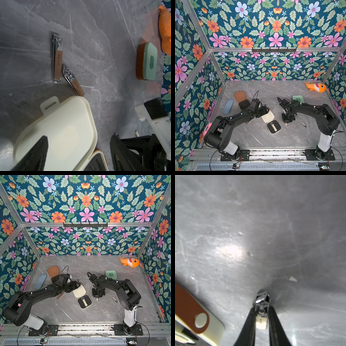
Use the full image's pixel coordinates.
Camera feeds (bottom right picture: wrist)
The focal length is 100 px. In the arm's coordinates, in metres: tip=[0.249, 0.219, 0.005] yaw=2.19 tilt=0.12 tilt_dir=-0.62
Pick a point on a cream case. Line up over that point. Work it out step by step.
Cream case: pixel (215, 327)
Where the gripper would land: (257, 313)
Offset right in the picture: about -0.046 m
Offset up in the picture: about -0.024 m
Picture right, in the arm's axes = (cos(yaw), sin(yaw)) = (cos(2.19), sin(2.19)) = (-0.580, 0.814)
Picture up, in the arm's axes = (-sin(yaw), cos(yaw)) = (-0.814, -0.580)
Move = offset right * picture right + offset up * picture up = -0.046 * (-0.580, 0.814) + (-0.024) * (-0.814, -0.580) = (0.046, -0.024) m
Target = tip + move = (0.249, 0.219) + (0.046, -0.024) = (0.295, 0.195) m
Length of the move = sqrt(0.046^2 + (-0.024)^2) = 0.052 m
Lined up already (within 0.02 m)? 0.052 >= 0.02, so no
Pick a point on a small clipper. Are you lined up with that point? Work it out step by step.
Small clipper: pixel (261, 299)
Where the gripper would land: (257, 313)
Offset right in the picture: about 0.003 m
Offset up in the picture: about 0.023 m
Picture right, in the arm's axes = (cos(yaw), sin(yaw)) = (cos(2.19), sin(2.19)) = (-0.580, 0.814)
Picture up, in the arm's axes = (-sin(yaw), cos(yaw)) = (-0.814, -0.580)
Move = offset right * picture right + offset up * picture up = 0.003 * (-0.580, 0.814) + 0.023 * (-0.814, -0.580) = (-0.020, -0.011) m
Target = tip + move = (0.249, 0.219) + (-0.020, -0.011) = (0.229, 0.208) m
Length of the move = sqrt((-0.020)^2 + (-0.011)^2) = 0.023 m
Lined up (within 0.02 m)? 0.023 >= 0.02, so no
